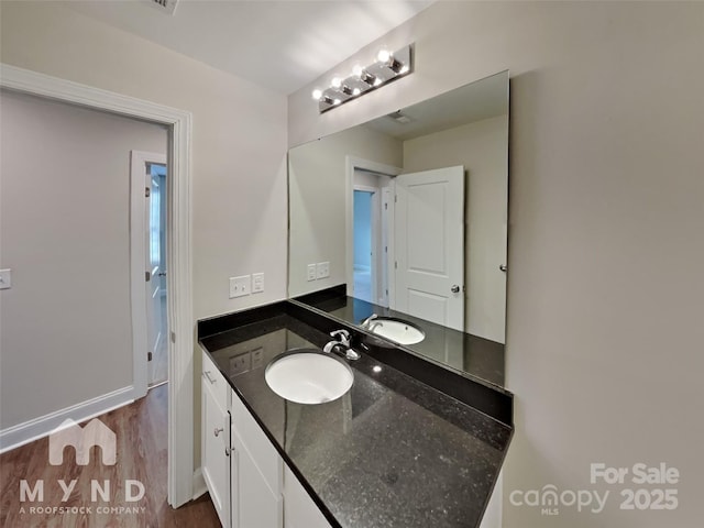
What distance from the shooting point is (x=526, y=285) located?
854mm

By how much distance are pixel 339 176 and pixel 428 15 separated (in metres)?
0.80

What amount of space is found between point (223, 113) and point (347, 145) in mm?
717

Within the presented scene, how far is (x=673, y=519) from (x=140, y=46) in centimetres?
242

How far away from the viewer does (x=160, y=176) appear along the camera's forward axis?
3676 mm

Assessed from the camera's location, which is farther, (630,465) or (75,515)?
(75,515)

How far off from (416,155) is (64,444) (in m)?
2.96

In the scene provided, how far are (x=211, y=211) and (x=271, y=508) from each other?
4.42 ft

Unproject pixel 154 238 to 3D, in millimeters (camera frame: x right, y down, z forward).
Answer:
(-2061, -270, 2896)

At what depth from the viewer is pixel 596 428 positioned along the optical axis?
737 mm

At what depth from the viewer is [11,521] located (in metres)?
1.38

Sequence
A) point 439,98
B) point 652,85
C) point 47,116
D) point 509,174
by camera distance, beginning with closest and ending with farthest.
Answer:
point 652,85 → point 509,174 → point 439,98 → point 47,116

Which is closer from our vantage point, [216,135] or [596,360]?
[596,360]

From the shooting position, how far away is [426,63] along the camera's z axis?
1.07m

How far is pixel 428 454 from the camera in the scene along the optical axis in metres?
0.77

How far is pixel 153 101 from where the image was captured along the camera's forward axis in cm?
132

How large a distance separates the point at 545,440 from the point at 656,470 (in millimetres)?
223

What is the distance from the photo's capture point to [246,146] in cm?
164

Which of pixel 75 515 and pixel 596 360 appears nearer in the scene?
pixel 596 360

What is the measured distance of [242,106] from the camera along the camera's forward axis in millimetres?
1613

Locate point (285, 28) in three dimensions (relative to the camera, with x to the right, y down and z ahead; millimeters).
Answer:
(-287, -1017, 1196)

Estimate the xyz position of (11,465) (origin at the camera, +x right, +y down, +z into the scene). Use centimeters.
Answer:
(-213, 126, 173)

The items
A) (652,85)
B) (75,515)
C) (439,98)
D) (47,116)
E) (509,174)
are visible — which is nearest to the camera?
(652,85)
